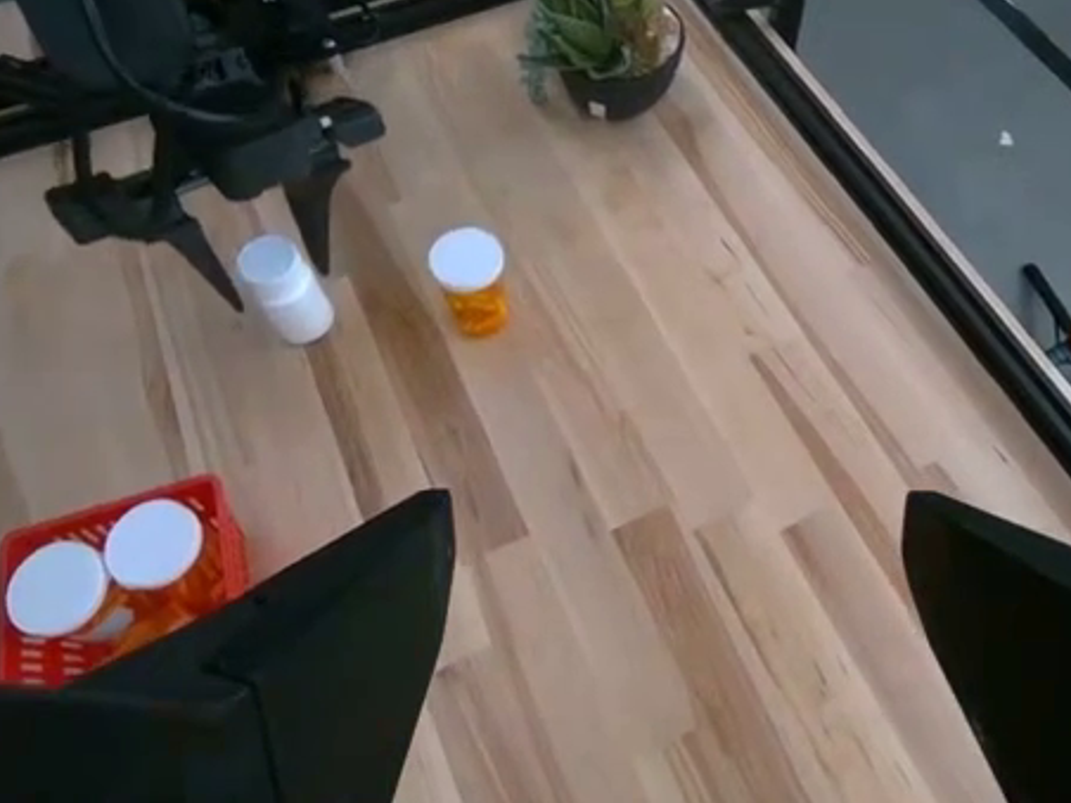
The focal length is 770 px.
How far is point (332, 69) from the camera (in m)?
0.635
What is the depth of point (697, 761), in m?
0.404
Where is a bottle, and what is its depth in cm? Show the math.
Location: (276, 268)
Opposite edges: (252, 240), (320, 337)
Size in pixels = √((320 − 252)² + (337 − 240)²) = 118 px
Real size ≈ 7.4 cm
Depth = focal length × real size ÷ size in pixels = 770 × 7.4 ÷ 118 = 48.3 cm
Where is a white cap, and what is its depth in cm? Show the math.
Location: (155, 543)
Opposite edges: (154, 500), (154, 588)
Size in pixels = 588 − 500 = 88 px
Real size ≈ 4.0 cm
Depth = focal length × real size ÷ size in pixels = 770 × 4.0 ÷ 88 = 35.0 cm
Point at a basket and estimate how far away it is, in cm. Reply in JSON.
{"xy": [43, 662], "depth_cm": 38.1}
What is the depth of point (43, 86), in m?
0.565
